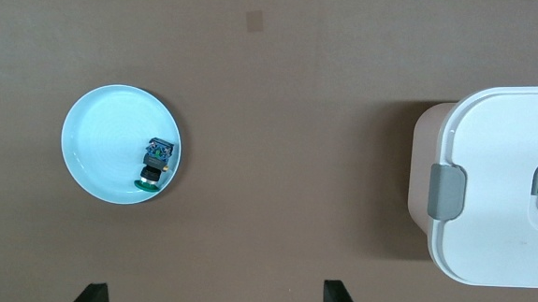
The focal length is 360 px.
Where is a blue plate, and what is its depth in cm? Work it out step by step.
Position in the image: (110, 125)
Edges: (121, 85), (121, 203)
Apparent span = 203 - 85 = 118 px
Real span ≈ 18.4 cm
Depth = focal length · real span / apparent span = 360 · 18.4 / 118 = 56.1 cm
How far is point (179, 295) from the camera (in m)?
0.611
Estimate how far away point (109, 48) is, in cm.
54.8
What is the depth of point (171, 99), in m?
0.558
